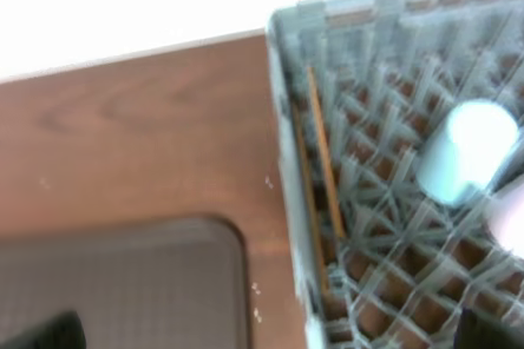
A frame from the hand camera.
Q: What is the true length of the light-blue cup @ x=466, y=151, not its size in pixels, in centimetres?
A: I make the light-blue cup @ x=466, y=151 about 10.2 centimeters.
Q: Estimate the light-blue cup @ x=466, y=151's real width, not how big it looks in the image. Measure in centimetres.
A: Around 6.6 centimeters, I'd say.
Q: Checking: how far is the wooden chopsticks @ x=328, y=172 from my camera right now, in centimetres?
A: That's 42.5 centimeters.
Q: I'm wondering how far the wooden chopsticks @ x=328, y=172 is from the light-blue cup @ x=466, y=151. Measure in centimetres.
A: The distance is about 14.3 centimeters.
